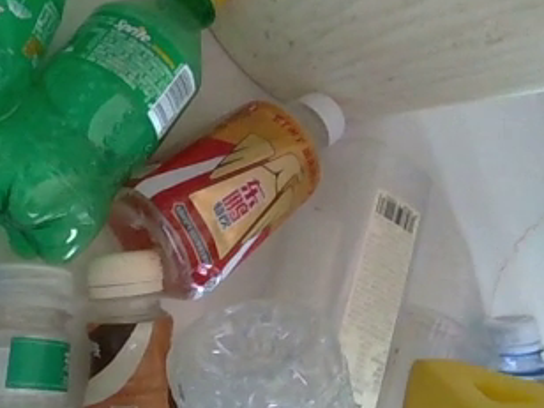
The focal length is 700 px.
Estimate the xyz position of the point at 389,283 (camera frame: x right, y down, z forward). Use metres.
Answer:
(0.056, 0.038, 0.359)

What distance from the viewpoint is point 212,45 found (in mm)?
379

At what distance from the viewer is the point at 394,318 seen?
0.361 metres

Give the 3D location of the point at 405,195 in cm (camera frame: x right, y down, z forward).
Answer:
(6.6, -0.5, 37.0)

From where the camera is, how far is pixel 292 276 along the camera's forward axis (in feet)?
1.205

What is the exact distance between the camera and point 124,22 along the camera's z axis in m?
0.284

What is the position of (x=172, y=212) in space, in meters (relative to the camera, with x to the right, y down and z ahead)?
(-0.042, 0.004, 0.287)

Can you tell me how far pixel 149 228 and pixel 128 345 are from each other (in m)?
0.049

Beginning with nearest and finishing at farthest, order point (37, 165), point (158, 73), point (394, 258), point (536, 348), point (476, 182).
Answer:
point (37, 165) → point (158, 73) → point (394, 258) → point (536, 348) → point (476, 182)

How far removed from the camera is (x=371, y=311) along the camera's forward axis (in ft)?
1.150

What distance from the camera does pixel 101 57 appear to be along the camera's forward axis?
27.4 centimetres

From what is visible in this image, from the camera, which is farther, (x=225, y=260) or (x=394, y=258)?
(x=394, y=258)

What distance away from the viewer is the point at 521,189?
0.536m

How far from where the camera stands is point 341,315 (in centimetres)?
33.9

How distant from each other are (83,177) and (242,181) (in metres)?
0.075

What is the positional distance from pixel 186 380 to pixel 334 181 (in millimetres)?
138

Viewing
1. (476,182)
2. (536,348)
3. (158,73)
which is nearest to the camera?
(158,73)

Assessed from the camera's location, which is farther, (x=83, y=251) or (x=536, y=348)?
(x=536, y=348)

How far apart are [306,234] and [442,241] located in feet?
0.461

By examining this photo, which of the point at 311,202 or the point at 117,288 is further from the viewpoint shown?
the point at 311,202

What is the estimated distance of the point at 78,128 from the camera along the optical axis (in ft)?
0.874

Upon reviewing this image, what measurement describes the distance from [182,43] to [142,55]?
24 millimetres

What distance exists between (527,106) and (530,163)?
44 mm
